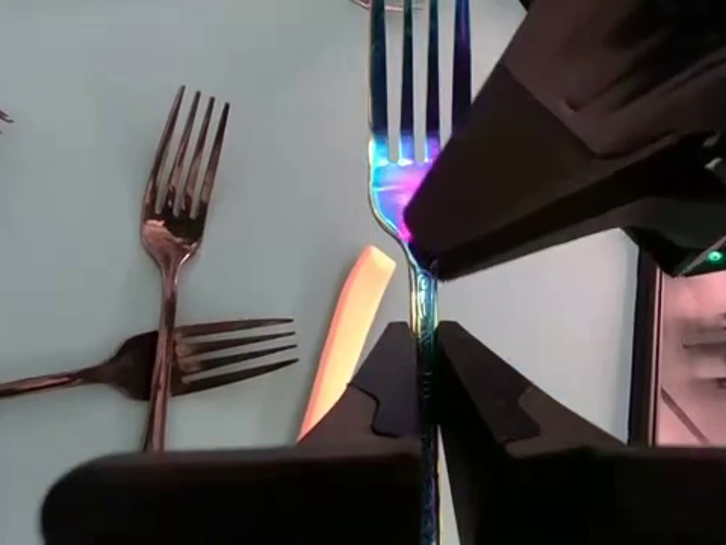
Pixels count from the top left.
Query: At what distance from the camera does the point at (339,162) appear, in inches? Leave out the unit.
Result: 10.4
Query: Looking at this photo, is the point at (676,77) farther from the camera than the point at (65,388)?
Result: no
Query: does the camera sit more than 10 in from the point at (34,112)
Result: no
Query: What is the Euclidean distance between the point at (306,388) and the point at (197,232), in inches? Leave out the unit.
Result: 3.3
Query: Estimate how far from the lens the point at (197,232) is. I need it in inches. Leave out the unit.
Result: 8.0
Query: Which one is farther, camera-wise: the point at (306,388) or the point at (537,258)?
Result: point at (537,258)
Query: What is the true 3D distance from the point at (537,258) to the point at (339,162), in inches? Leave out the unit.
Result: 7.6
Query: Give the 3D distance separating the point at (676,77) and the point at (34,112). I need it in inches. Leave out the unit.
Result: 7.7
